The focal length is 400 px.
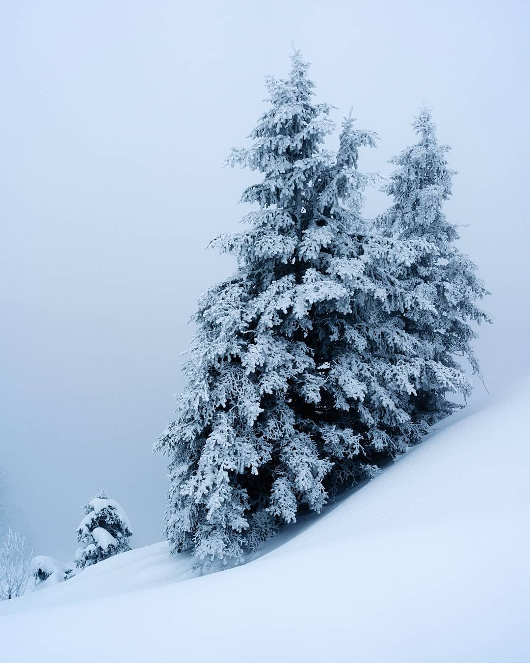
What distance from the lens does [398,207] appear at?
14.2 metres

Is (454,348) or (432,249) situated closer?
(432,249)

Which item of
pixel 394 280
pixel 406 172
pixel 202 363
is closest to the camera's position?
pixel 202 363

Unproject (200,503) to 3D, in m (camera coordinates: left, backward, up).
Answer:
(1.35, -8.43, -3.58)

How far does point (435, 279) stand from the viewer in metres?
13.0

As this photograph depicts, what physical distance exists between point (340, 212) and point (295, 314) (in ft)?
9.57

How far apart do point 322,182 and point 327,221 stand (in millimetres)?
997

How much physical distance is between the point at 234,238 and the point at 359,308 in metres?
3.49

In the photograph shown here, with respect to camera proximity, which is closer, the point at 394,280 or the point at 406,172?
the point at 394,280

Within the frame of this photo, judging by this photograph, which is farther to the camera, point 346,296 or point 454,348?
point 454,348

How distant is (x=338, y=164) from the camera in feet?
31.1

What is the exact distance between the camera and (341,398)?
363 inches

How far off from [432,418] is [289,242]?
803 centimetres

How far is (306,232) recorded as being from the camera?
9.27 m

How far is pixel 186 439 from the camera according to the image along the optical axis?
341 inches

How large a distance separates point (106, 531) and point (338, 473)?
11.7 metres

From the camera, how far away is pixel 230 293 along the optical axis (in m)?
9.10

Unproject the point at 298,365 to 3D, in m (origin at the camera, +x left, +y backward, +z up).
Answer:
(-0.75, -9.02, -0.75)

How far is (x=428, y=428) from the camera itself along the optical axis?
40.0ft

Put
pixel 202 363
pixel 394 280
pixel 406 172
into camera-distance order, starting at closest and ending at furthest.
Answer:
pixel 202 363 < pixel 394 280 < pixel 406 172

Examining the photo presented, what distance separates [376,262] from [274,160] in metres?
3.38

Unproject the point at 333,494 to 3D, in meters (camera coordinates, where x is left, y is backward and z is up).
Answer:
(-1.70, -10.04, -4.04)

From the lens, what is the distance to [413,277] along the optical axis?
42.9 ft
